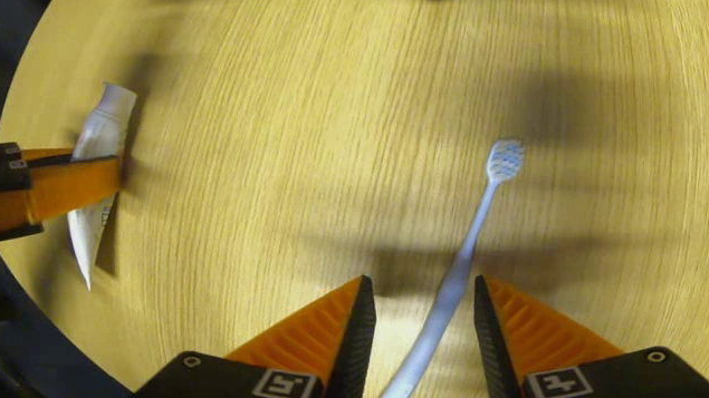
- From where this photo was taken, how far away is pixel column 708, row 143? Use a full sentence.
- The z-distance from the camera to pixel column 708, row 143 is 11.4cm.
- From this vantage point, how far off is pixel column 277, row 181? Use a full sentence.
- Along the camera's viewing axis, pixel column 277, row 181 is 18.1cm out.
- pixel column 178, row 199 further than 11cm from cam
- Yes.
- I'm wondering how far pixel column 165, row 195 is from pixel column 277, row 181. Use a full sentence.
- Going straight from pixel column 277, row 181 to pixel column 165, row 195 covers 8.4cm.
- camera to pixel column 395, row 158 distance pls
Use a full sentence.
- The estimated depth of pixel column 395, row 158 from the camera is 16.3cm.
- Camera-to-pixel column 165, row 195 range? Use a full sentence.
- The image puts pixel column 165, row 195 at a depth of 20.4cm.
